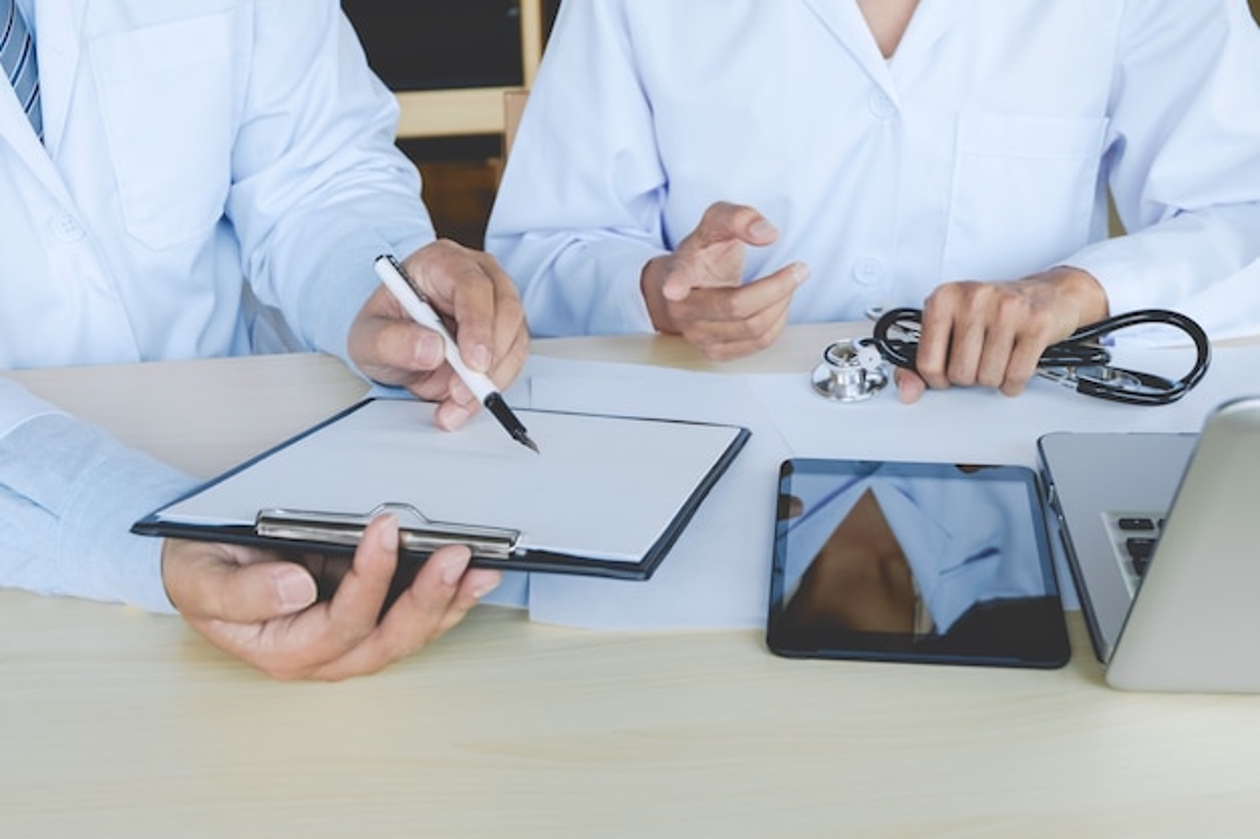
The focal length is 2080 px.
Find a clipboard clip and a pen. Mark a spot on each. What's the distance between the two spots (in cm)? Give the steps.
Clipboard clip: at (407, 530), depth ~ 94.2 cm
Pen: at (449, 345), depth ~ 112.7 cm
Difference across the image ~ 9.1 cm
Depth difference = 112.7 - 94.2 = 18.5 cm
Total distance = sqrt(difference across the image**2 + depth difference**2) = sqrt(9.1**2 + 18.5**2) = 20.6 cm
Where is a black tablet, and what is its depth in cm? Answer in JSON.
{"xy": [912, 564], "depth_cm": 97.8}
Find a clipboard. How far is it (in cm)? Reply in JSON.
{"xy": [469, 489], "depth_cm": 100.6}
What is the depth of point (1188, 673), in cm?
88.8
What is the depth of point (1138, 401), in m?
1.142
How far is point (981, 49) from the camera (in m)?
1.426
